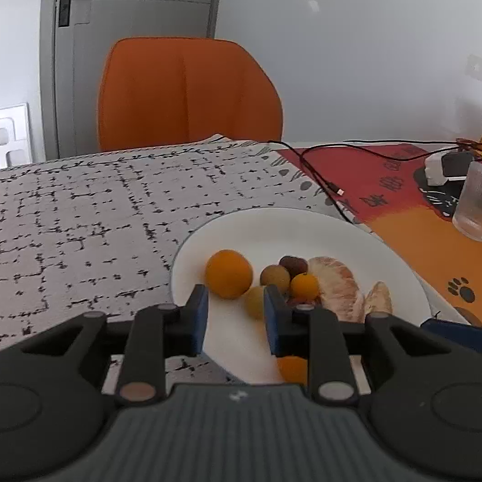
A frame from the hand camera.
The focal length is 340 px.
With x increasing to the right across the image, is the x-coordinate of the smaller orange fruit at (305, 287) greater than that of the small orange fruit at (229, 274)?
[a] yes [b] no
a
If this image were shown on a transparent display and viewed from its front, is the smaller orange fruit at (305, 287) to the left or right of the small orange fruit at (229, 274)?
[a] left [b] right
b
